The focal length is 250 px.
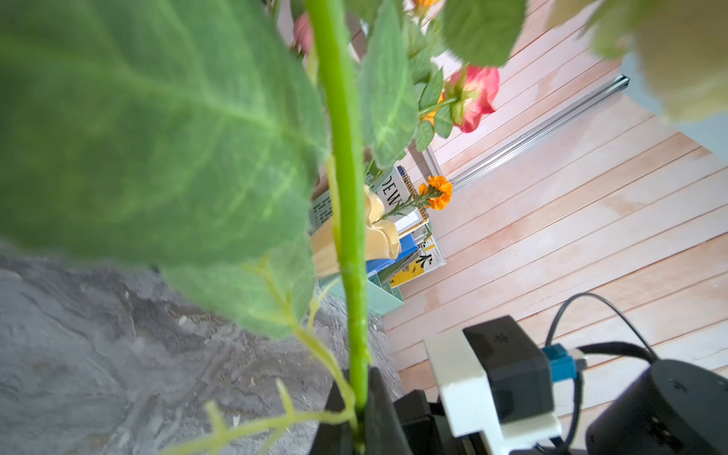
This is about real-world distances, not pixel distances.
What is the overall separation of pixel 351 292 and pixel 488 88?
0.363 metres

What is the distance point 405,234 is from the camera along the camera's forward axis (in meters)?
0.613

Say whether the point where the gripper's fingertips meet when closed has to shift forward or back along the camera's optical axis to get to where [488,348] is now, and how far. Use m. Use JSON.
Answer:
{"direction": "forward", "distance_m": 0.018}

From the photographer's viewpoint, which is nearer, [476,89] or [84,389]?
[84,389]

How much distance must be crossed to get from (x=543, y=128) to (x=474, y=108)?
25.73 inches

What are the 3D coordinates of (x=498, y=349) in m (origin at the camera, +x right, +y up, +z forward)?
(0.062, -0.048, 0.112)

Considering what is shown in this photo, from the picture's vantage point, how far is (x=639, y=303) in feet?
1.930

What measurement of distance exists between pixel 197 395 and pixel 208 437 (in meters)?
0.042

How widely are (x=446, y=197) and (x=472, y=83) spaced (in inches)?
10.34

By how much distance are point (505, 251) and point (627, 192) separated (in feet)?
1.056

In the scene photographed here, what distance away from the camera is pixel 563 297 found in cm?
66.3

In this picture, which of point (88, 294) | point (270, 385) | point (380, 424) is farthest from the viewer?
point (270, 385)

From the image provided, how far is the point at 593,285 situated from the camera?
641 millimetres

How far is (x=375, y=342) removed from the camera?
721 mm

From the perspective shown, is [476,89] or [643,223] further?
[643,223]

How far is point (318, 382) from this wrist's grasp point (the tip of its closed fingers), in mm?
400

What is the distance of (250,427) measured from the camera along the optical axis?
0.297 m

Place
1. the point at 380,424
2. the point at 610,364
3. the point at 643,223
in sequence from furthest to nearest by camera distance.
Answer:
the point at 643,223, the point at 610,364, the point at 380,424

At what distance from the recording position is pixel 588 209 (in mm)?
702

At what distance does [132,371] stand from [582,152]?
107.6cm

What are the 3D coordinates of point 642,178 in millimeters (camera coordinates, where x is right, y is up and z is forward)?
(745, 133, 665)

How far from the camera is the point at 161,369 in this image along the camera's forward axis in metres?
0.263

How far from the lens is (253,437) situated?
0.299 metres

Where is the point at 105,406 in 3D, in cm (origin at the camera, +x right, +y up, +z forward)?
(-21.5, -13.9, 21.6)

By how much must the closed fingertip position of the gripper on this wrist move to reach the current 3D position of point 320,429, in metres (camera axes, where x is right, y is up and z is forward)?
(-0.010, 0.003, -0.030)

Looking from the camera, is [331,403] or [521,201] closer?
[331,403]

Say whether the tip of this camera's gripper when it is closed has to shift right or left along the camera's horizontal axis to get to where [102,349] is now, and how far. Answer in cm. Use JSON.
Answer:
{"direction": "left", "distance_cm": 23.3}
